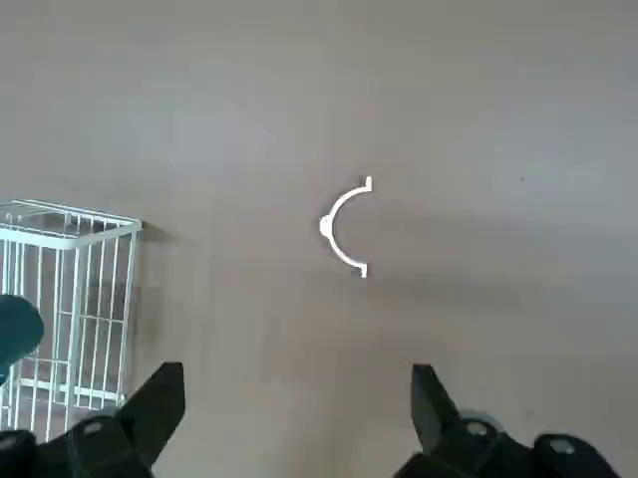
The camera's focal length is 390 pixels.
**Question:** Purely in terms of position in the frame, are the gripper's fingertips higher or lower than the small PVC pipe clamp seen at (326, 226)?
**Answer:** lower

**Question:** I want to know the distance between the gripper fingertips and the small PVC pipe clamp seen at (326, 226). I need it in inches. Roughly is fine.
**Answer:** 17

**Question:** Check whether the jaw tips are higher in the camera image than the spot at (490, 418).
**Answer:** yes

